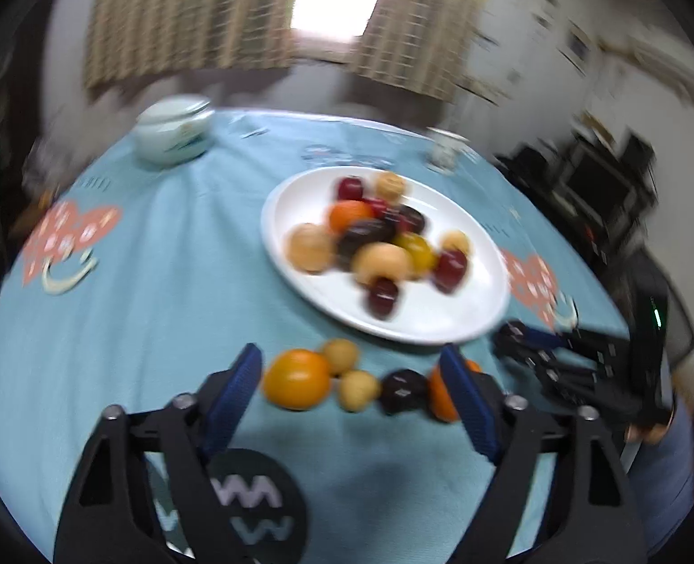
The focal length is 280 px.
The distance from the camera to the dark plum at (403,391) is sixteen centimetres.
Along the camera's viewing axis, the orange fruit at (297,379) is fifteen centimetres out.
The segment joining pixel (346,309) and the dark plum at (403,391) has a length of eight centimetres.
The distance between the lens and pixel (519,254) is thirty-five centimetres.
